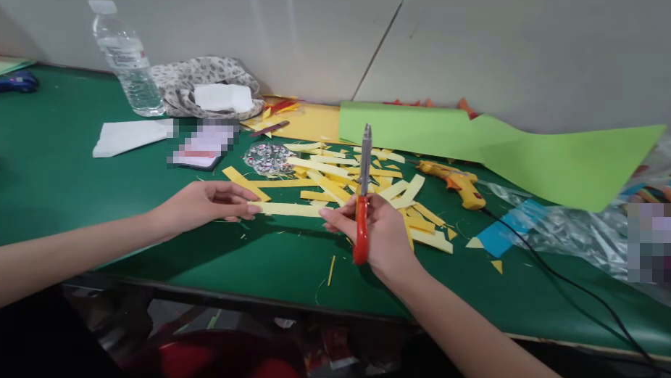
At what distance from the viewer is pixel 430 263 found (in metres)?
0.35

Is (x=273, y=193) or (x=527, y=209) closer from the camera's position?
(x=273, y=193)

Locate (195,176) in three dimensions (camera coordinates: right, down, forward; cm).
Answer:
(-22.0, -2.3, 32.2)

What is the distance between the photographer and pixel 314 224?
0.33m

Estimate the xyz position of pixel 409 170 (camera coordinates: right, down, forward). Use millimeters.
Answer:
(135, -48, 475)

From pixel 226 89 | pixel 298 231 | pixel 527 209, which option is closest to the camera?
pixel 298 231

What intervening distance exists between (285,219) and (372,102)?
48.4 cm

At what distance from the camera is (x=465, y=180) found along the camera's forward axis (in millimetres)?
469

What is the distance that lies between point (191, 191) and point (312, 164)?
21.4 centimetres

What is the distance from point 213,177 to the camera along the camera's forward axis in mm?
329

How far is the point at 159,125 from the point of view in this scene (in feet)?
1.19

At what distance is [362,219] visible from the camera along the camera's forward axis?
9.27 inches

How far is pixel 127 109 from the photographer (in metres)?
0.38

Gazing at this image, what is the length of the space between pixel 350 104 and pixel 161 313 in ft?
3.36

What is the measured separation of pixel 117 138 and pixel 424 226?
534 mm

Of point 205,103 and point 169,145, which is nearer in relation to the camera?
point 169,145

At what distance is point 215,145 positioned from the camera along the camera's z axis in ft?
1.17

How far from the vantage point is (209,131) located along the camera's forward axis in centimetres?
36.5

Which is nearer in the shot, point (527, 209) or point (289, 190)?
point (289, 190)

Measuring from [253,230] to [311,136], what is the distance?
0.29 m

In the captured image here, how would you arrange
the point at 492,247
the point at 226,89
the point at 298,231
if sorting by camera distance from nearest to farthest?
the point at 298,231 < the point at 492,247 < the point at 226,89

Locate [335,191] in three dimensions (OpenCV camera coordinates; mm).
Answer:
(-1, 4, 377)

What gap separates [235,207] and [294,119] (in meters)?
0.36
